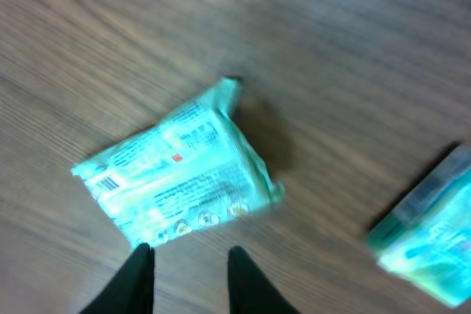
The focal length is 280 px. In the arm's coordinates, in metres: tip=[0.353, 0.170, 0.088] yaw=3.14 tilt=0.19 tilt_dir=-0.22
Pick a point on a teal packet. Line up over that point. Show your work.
Teal packet: at (177, 180)
Spot straight below the gripper: (222, 175)
Gap right in the picture ≈ -0.026 m
Gap up in the picture ≈ -0.006 m
Picture right, in the arm's axes = (cos(yaw), sin(yaw)) = (cos(3.14), sin(3.14)) = (-1.000, 0.002)
Picture up, in the arm's axes = (-sin(yaw), cos(yaw)) = (-0.002, -1.000)
Move = gap right × picture right + gap up × picture up = -0.026 × (-1.000, 0.002) + (-0.006) × (-0.002, -1.000) = (0.026, 0.006) m
Goal = tip + move = (0.353, 0.170) + (0.026, 0.006) = (0.379, 0.176) m
Length of the move = √(0.026² + 0.006²) = 0.027 m
Lined up to begin with (within 0.02 m)? 0.027 ≥ 0.02, so no
